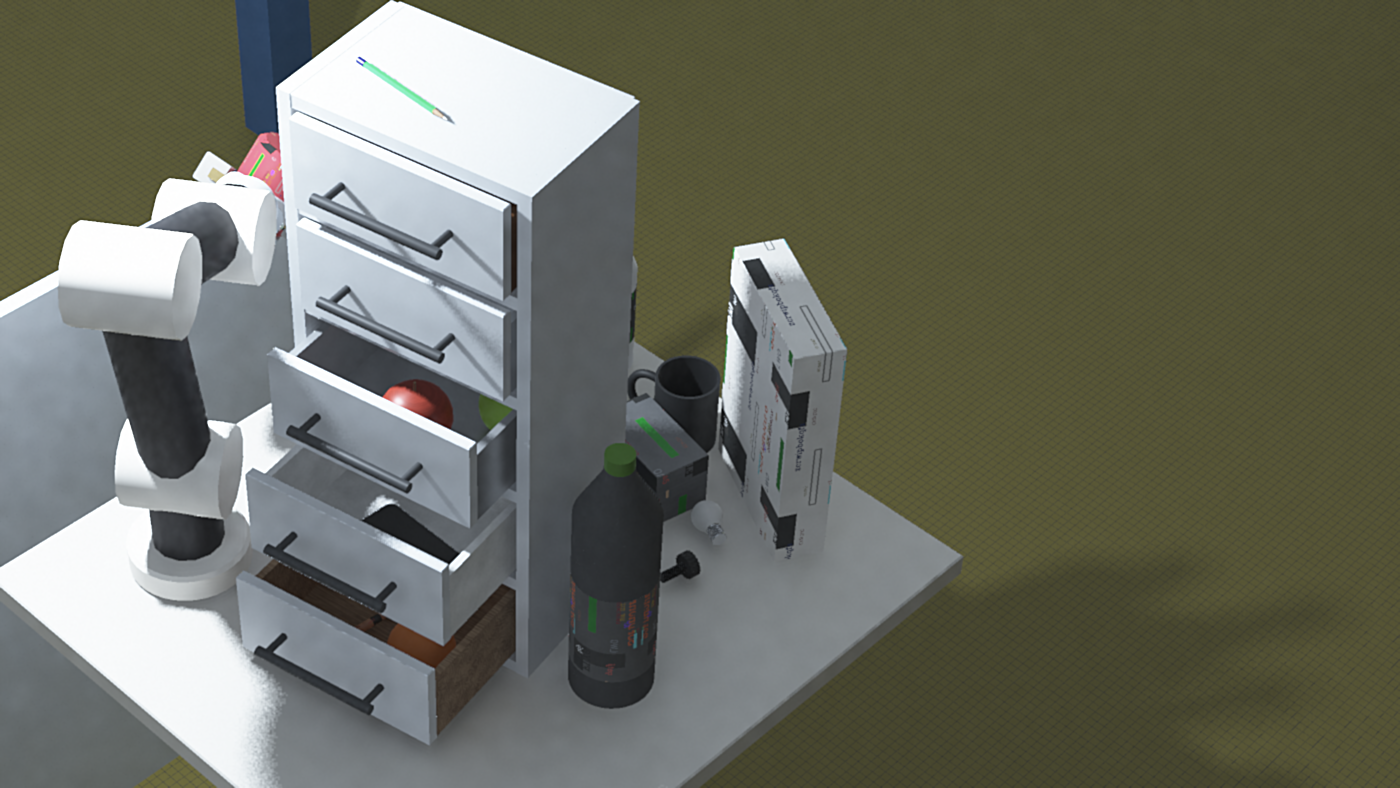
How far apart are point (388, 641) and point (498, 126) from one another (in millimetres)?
574

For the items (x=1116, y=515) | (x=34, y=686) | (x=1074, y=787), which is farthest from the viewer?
(x=1116, y=515)

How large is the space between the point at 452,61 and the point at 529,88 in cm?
8.1

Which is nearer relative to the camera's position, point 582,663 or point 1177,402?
point 582,663

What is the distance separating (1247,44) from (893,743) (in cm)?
191.0

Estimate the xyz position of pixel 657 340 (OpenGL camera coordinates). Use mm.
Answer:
(-69, 86, -4169)

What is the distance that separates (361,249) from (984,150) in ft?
7.87

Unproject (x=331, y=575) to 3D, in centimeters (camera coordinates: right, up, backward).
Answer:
(-34.9, -17.2, -244.8)

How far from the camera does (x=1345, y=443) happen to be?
4.07 m

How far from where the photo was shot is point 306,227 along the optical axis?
7.802 ft

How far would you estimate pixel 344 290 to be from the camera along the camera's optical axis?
2388 millimetres

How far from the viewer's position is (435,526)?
8.459 feet

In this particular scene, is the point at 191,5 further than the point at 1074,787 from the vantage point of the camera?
Yes

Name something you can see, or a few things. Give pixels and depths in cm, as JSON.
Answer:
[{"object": "bolt", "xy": [682, 567], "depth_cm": 271.9}, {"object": "mug", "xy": [686, 395], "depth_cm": 289.7}]

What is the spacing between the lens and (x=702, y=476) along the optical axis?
278.6 centimetres

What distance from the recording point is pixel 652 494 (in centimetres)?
246.2

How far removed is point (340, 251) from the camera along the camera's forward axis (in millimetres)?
2369

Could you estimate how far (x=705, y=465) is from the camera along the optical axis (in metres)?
2.78
